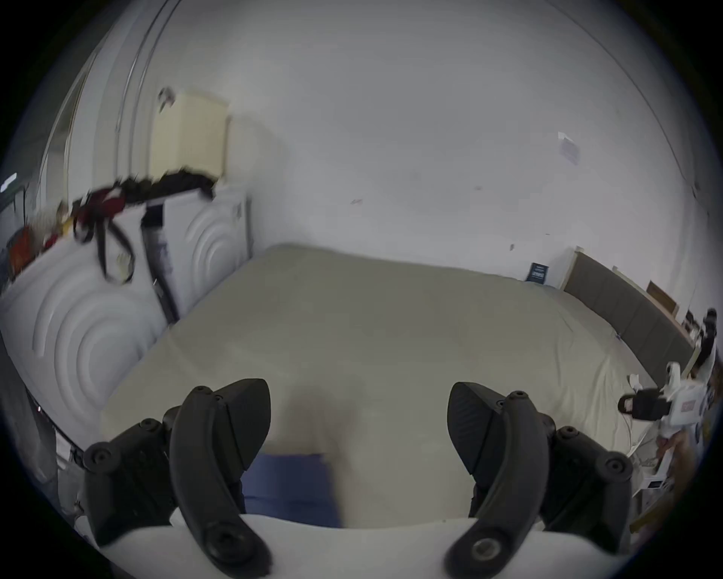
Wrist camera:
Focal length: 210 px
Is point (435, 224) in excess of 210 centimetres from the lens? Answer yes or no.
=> No
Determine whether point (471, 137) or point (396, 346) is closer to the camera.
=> point (396, 346)
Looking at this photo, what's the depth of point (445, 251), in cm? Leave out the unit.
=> 114.3
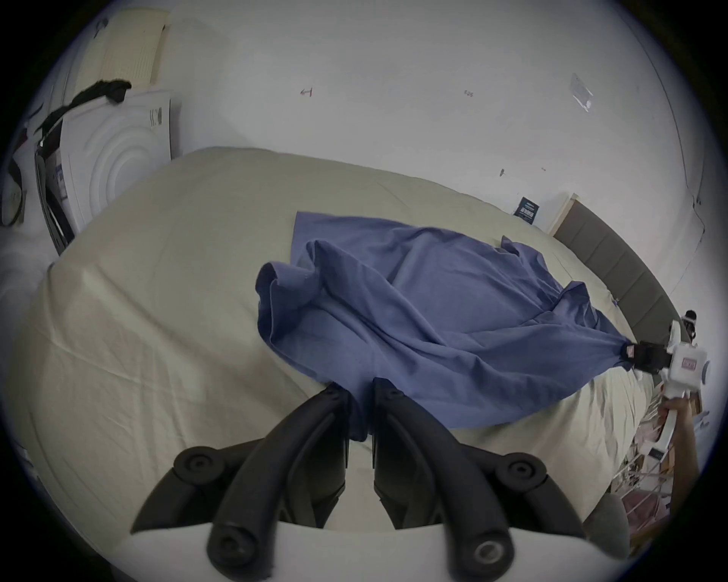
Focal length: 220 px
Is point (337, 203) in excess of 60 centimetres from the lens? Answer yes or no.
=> No
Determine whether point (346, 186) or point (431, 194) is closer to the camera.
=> point (346, 186)
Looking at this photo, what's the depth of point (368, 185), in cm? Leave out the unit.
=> 56.1
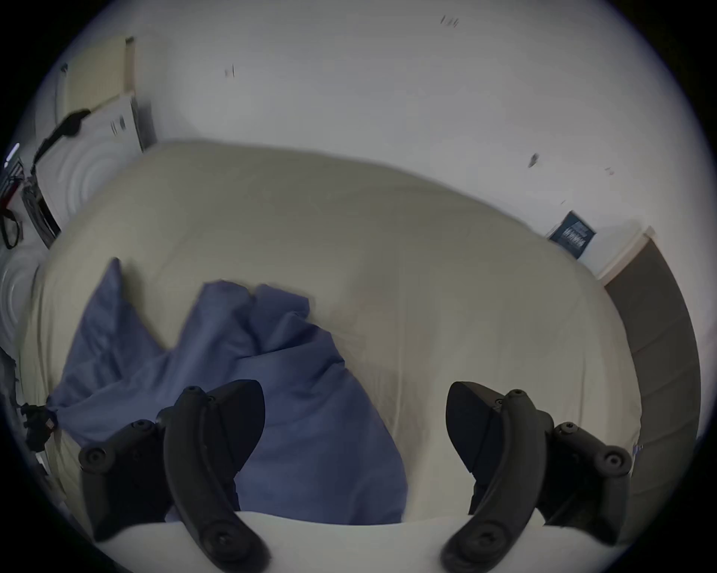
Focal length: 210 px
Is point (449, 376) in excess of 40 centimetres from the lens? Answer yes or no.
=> No
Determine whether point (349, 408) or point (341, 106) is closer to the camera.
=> point (349, 408)
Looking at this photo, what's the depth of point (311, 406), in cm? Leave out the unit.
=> 15.7
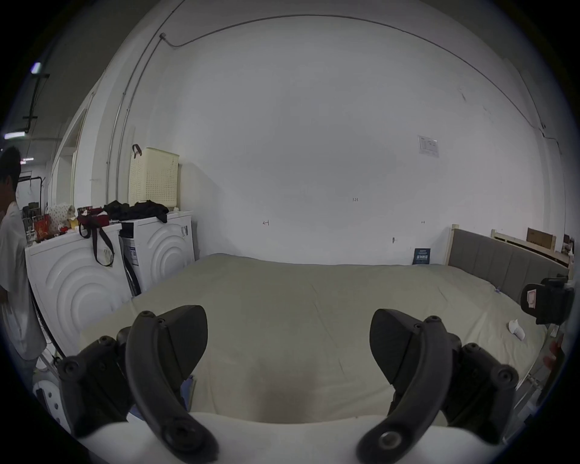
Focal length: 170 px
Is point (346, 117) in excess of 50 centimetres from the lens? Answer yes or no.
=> Yes
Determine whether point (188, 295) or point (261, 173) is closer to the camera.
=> point (188, 295)
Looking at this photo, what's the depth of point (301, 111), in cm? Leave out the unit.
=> 107.6
